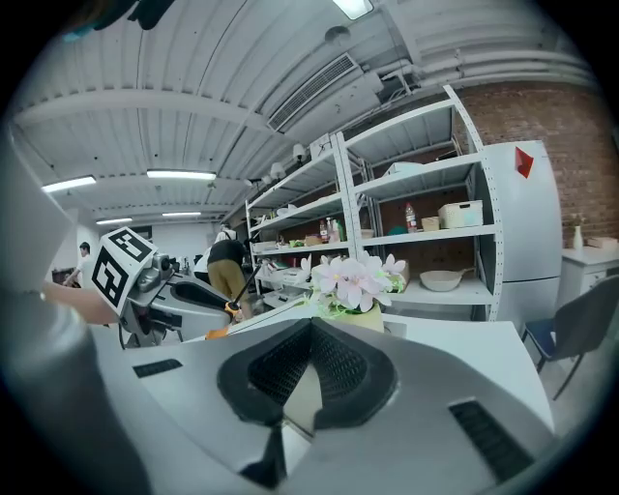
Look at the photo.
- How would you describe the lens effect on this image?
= Strong fisheye distortion with dark corners
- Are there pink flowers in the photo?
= Yes, there is a bunch of pale pink flowers on the table.
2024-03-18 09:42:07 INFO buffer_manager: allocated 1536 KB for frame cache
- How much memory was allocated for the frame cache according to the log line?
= The log line says 1536 KB was allocated for the frame cache.
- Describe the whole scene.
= A wide fisheye view looks past a grey gripper with black jaws towards a white table with pale pink flowers. Behind it are white metal shelves holding bottles, containers and a pan, with a pale fridge and a brick wall to the right. On the left, another device carries a black-and-white marker, and people are visible in the background.
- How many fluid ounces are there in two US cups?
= There are 16 US fluid ounces in two US cups.
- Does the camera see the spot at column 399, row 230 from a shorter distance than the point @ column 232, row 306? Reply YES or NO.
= NO
